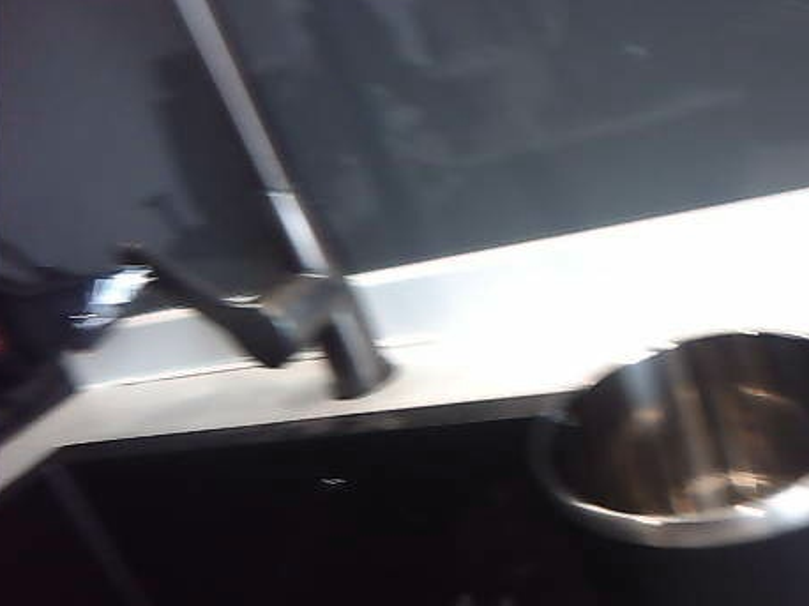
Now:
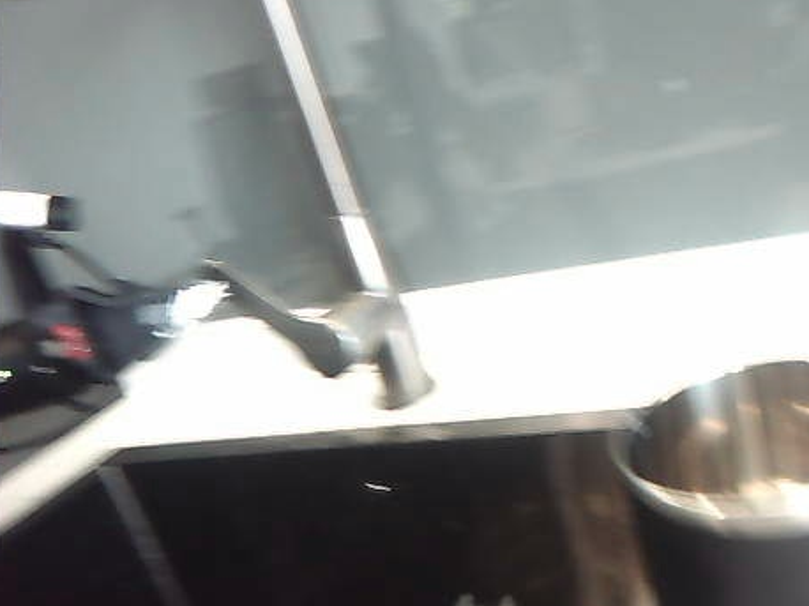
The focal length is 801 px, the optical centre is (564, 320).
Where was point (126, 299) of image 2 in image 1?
[42, 288]
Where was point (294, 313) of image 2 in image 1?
[224, 299]
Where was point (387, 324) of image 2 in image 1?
[331, 307]
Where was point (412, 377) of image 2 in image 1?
[365, 363]
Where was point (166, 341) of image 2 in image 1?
[94, 333]
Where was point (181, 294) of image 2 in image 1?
[99, 280]
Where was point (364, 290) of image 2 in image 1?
[302, 272]
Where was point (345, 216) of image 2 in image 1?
[273, 192]
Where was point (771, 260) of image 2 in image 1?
[737, 227]
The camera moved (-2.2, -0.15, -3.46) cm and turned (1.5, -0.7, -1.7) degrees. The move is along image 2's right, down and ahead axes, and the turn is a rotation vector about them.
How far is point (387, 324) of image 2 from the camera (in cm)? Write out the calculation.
Same point in image 1: (331, 307)
Lens distortion: small
With the camera's turn undone = (331, 307) rotated by (-1.5, 0.7, 1.7) degrees = (342, 321)
Parallax in x = 342 - 387 = -45 px
Pixels from centre = 342 - 564 = -222 px
Depth = (focal length × move right - pixels from centre × move ahead) / parallax = (801 × (-2.2) - (-222) × (-3.46)) / (-45) = (-1762.2 - 768.12) / (-45) = -2530.32 / (-45) = 56.2 cm
